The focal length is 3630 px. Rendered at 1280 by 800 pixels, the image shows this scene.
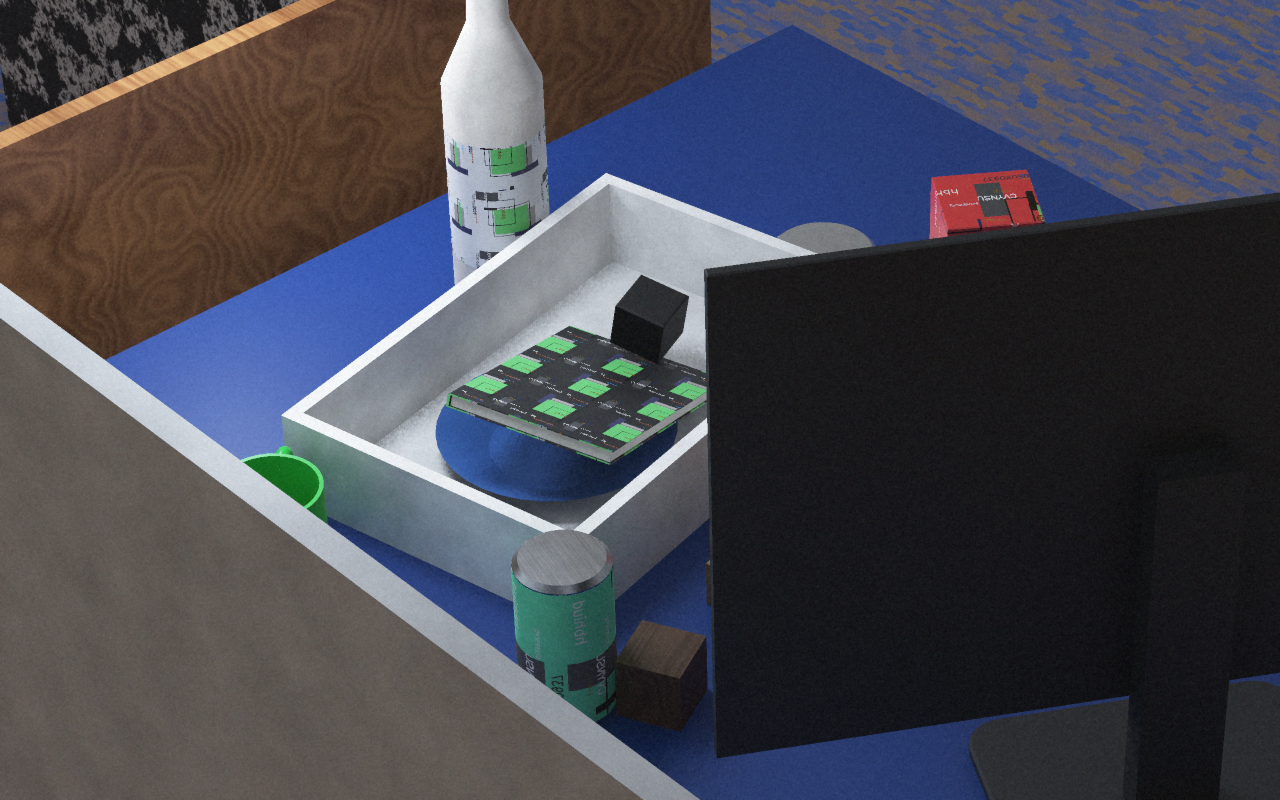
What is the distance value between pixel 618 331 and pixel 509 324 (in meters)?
0.11

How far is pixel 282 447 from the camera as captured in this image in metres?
2.54

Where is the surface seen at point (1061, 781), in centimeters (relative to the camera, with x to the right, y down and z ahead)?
(27.0, 24.4, 232.7)

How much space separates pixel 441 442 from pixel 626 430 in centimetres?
15.2

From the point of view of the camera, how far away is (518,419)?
8.309ft

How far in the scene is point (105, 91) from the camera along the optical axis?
9.216 feet

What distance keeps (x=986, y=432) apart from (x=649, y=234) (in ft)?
2.33

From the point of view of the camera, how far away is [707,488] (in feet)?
8.39

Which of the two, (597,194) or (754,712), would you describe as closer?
(754,712)

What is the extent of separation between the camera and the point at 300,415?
2559 millimetres

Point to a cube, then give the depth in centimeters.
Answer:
(649, 319), 264.7 centimeters

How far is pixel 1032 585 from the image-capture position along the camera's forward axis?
7.213 ft

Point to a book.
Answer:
(584, 395)

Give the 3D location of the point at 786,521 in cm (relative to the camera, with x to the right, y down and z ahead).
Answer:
(8.6, 7.1, 213.2)

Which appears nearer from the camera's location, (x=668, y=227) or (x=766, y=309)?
(x=766, y=309)

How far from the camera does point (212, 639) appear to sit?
206.5 centimetres

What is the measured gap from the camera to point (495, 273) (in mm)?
2703

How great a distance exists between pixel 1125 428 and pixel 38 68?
2546mm

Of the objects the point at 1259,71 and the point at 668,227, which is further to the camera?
the point at 1259,71
